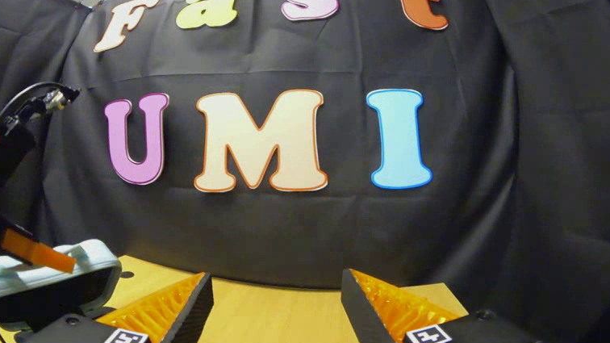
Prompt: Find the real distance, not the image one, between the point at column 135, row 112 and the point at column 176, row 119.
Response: ~16.6 cm

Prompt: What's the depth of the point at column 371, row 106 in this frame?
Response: ~70.0 cm

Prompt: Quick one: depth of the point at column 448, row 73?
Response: ~67.2 cm

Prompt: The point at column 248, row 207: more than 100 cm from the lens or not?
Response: no

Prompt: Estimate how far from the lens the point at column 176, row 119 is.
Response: ~69.4 cm

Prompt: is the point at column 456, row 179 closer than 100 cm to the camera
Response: yes

